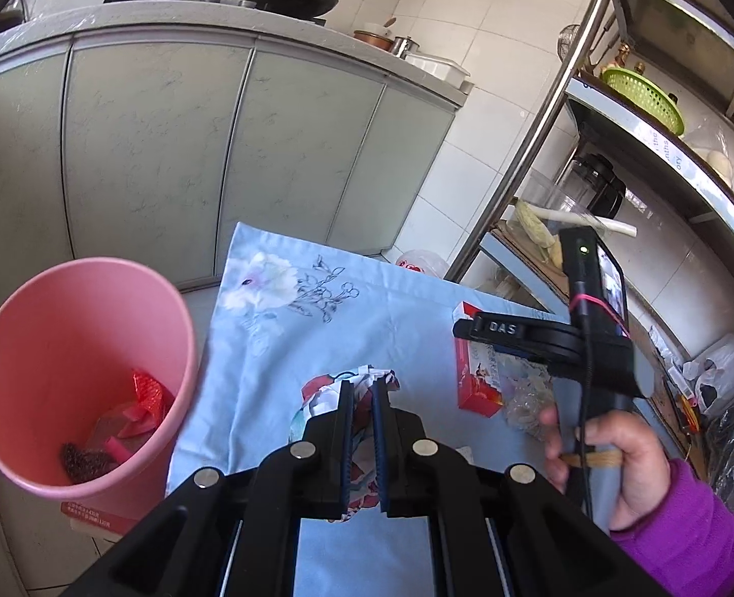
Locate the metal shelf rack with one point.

(x=529, y=150)

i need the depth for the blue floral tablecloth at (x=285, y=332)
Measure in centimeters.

25.3

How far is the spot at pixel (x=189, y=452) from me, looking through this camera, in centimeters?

15.2

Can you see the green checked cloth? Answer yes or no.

No

